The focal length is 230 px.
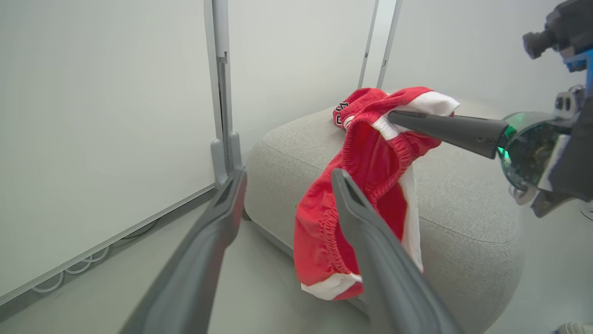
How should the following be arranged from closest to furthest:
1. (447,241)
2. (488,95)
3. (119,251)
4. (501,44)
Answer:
(447,241) → (119,251) → (501,44) → (488,95)

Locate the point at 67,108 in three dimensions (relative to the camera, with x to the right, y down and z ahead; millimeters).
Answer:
(-440, -100, 419)

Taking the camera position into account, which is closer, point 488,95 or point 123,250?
point 123,250

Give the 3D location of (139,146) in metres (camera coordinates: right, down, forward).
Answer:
(-0.387, -0.034, 0.555)

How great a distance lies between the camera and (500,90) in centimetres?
100.4

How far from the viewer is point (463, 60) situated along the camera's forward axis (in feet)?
3.533

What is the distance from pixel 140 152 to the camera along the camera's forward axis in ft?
1.844

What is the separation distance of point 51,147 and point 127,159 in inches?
5.64

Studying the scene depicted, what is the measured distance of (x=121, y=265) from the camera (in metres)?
0.593

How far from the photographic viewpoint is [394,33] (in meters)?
1.290

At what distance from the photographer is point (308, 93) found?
1.072 metres

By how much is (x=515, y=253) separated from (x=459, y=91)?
1098 millimetres

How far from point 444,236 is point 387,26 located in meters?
1.340

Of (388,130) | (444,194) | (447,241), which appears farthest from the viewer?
(444,194)

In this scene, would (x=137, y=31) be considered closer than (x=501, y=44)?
Yes

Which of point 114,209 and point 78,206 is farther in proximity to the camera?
point 114,209

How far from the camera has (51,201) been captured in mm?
444

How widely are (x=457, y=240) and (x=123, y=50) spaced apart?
69.7cm

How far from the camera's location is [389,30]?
1286 mm

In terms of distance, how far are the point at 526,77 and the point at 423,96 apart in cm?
121.5

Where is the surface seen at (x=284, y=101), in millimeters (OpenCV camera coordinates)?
(-44, -246, 958)

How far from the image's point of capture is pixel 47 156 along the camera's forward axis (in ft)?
1.366

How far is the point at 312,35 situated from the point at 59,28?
2.626 feet
